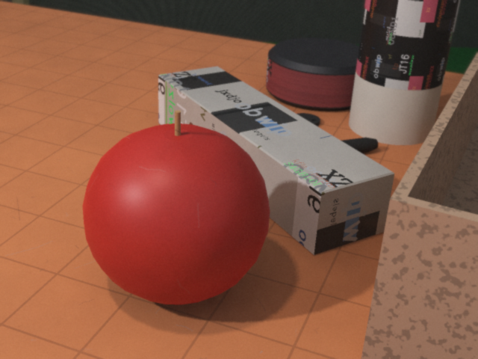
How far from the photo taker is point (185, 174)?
24.7cm

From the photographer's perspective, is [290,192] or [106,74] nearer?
[290,192]

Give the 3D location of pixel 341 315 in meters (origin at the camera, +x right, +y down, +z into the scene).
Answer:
(0.045, 0.060, 0.283)

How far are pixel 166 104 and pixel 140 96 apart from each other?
7.0cm

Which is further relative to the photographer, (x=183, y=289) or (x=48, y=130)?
(x=48, y=130)

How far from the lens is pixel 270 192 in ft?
1.13

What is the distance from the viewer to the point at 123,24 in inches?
26.87

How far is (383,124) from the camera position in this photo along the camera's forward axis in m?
0.44

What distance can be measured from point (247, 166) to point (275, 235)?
0.265ft

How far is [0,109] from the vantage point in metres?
0.47

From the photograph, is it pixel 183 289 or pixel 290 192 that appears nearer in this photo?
pixel 183 289

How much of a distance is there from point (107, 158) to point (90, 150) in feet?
0.51

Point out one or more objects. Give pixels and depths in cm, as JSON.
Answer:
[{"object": "can", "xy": [312, 73], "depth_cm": 47.5}]

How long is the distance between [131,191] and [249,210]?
4.7 cm

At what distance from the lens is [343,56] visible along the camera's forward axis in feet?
1.64

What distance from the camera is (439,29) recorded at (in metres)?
0.41

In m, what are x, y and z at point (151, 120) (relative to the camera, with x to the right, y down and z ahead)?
(-0.062, -0.042, 0.461)

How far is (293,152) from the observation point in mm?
342
